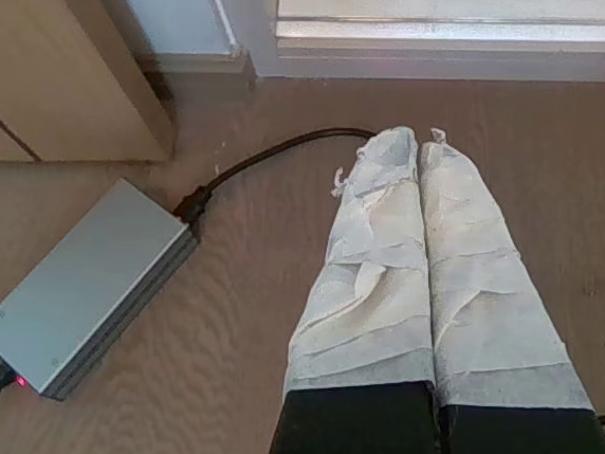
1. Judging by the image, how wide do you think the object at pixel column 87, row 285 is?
Something like 0.112 metres.
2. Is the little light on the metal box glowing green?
No, it's pinkish red.
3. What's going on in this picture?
A gripper with two fingers wrapped in whitish tape is seen over a brownish floor, with a grey metal box and black cable to the left and a wooden piece of furniture near the wall.
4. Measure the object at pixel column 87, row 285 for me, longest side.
Roughly 0.214 metres.
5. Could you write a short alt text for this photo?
Tape-wrapped gripper fingers pointing across a wood-look floor beside a grey box with a cable.
